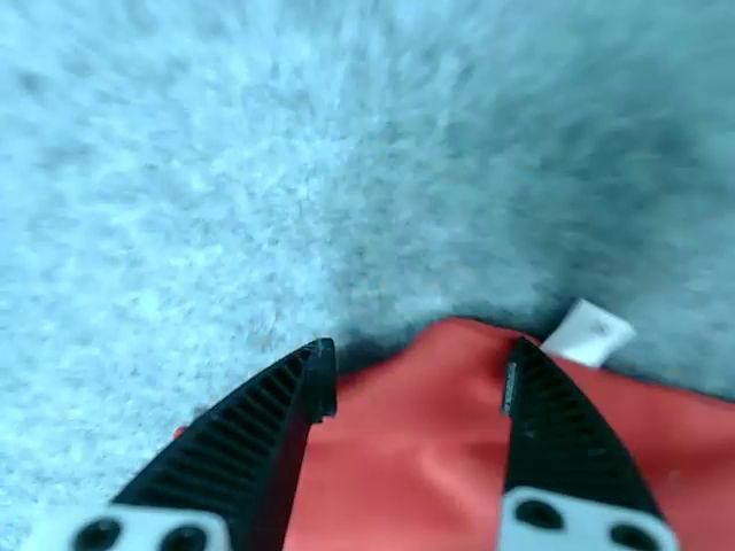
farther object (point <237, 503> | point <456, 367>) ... point <456, 367>
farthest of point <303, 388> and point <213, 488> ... point <303, 388>
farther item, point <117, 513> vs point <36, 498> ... point <36, 498>
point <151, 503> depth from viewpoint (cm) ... 8.0
